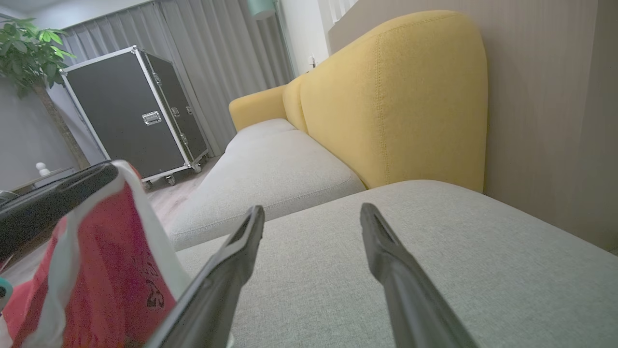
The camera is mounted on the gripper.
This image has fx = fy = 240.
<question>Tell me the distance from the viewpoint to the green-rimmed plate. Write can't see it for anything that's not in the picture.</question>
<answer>can't see it</answer>
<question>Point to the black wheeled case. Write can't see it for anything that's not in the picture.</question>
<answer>(131, 111)</answer>
